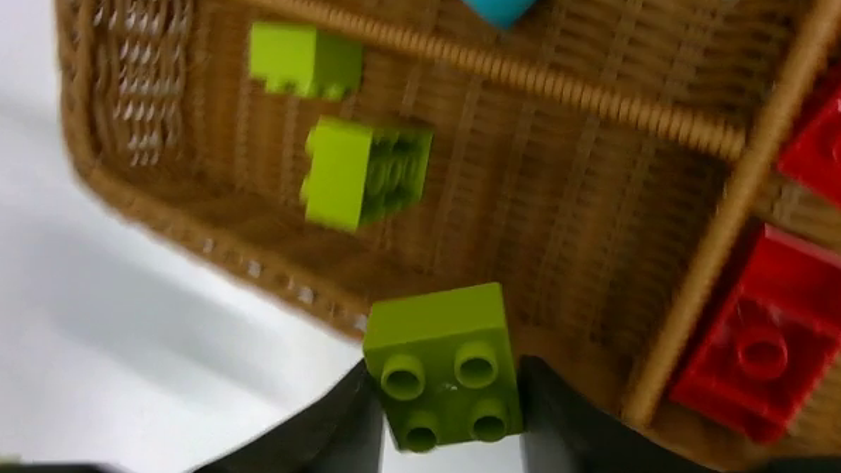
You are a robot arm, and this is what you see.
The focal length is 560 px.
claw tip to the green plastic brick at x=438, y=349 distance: 0.03 m
